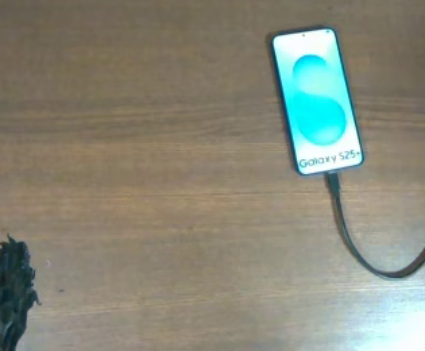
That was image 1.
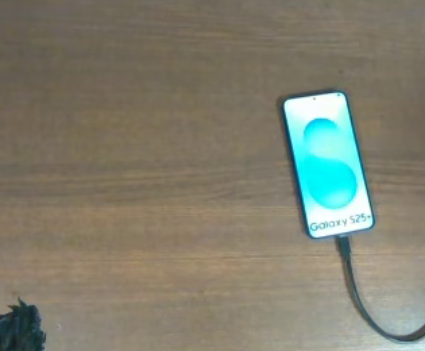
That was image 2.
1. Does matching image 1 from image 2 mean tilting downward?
yes
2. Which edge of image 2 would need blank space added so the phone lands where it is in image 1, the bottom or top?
bottom
